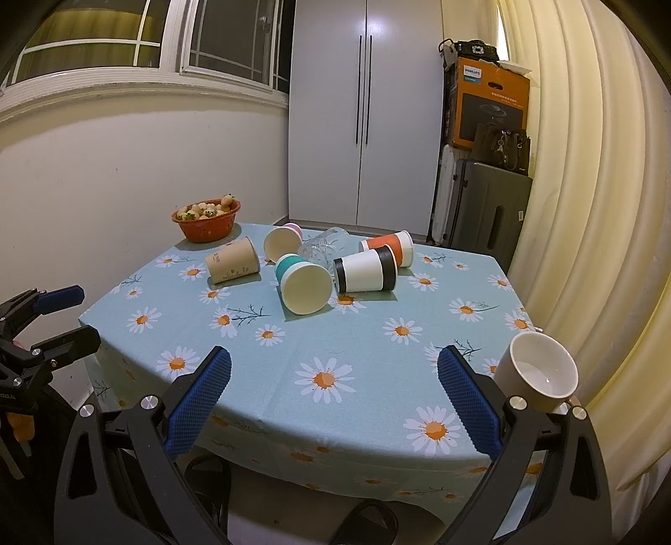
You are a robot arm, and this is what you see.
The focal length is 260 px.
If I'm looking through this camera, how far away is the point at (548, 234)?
around 815 millimetres
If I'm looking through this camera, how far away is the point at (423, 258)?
around 539 millimetres
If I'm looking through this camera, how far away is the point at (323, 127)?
around 1477 millimetres
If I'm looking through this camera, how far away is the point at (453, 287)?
around 441 millimetres
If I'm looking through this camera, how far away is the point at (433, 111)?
around 1260 millimetres
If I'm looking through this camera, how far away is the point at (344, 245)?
around 458 millimetres
